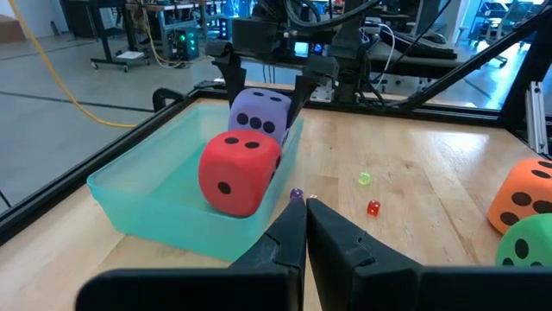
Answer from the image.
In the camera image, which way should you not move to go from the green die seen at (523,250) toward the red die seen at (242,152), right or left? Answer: right
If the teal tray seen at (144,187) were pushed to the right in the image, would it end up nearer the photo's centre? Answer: yes
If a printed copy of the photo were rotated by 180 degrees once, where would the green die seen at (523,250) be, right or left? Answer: left
